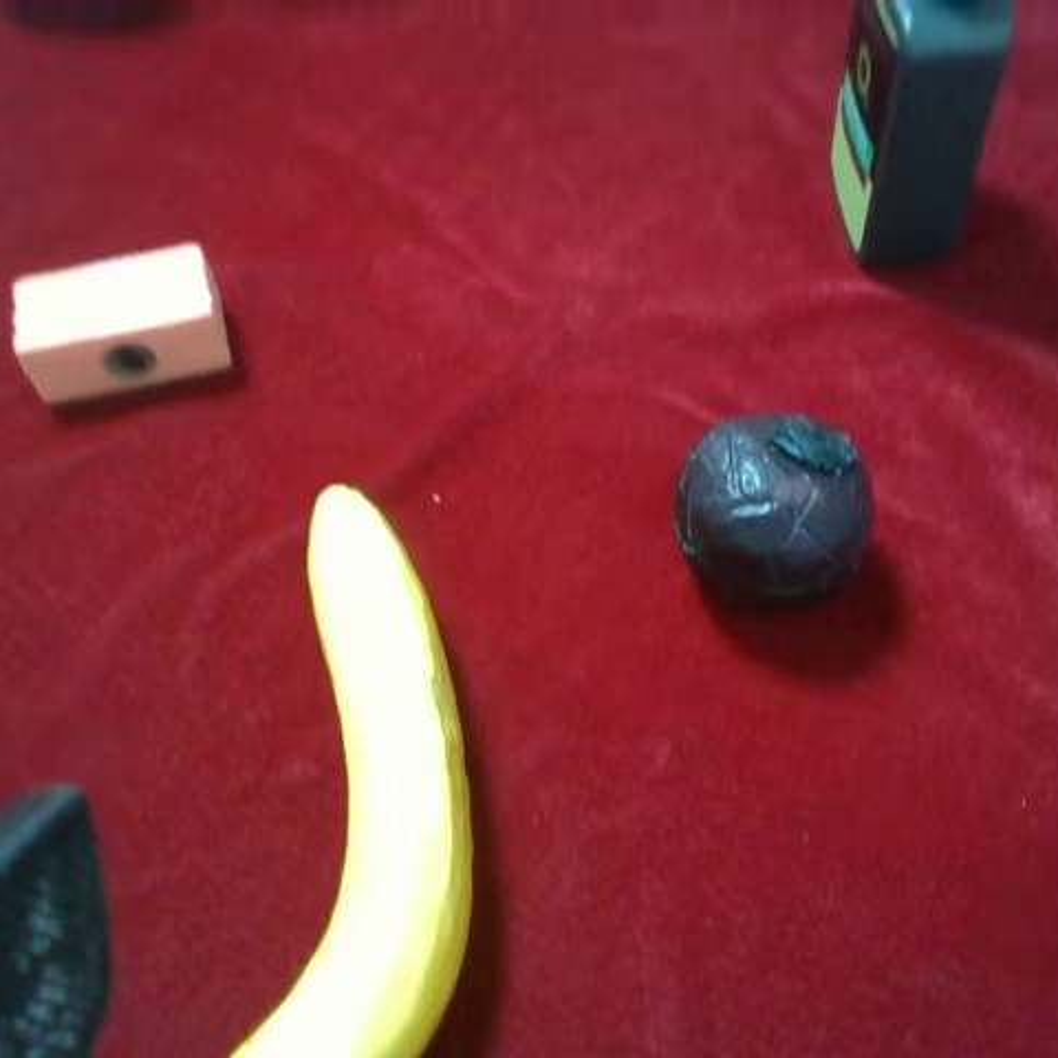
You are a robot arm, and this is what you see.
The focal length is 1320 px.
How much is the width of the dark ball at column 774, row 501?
Around 5.6 cm.
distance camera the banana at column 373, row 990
Around 32.0 cm.
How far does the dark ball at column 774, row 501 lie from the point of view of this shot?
Around 37.1 cm.
